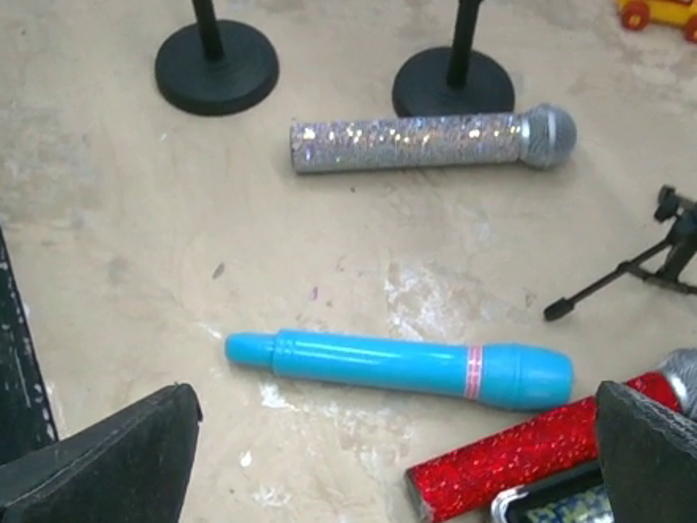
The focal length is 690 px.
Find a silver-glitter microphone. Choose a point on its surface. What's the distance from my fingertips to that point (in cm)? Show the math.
Where the fingertips would meet: at (391, 437), depth ~ 14.8 cm
Silver-glitter microphone: at (533, 136), depth ~ 54.9 cm
Forward = object depth - fingertip depth = 54.9 - 14.8 = 40.1 cm
Right of the fingertips ~ 10.9 cm
Down from the fingertips ~ -17.0 cm
Total distance = sqrt(forward**2 + right**2 + down**2) = sqrt(40.1**2 + 10.9**2 + (-17.0)**2) = 44.9 cm
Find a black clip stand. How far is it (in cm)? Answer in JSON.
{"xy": [217, 65], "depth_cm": 60.2}
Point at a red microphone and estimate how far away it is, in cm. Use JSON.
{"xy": [454, 484], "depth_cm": 42.0}
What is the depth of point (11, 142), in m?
0.572
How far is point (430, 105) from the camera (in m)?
0.592
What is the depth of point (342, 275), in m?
0.527
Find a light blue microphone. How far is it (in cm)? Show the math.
Pixel: (511, 376)
Edges: (229, 335), (572, 385)
Size in the image = sqrt((572 - 229)**2 + (385 - 335)**2) = 347 px
Real size ~ 23.4 cm
Distance = focal length * real size / size in the image = 690 * 23.4 / 347 = 46.5 cm
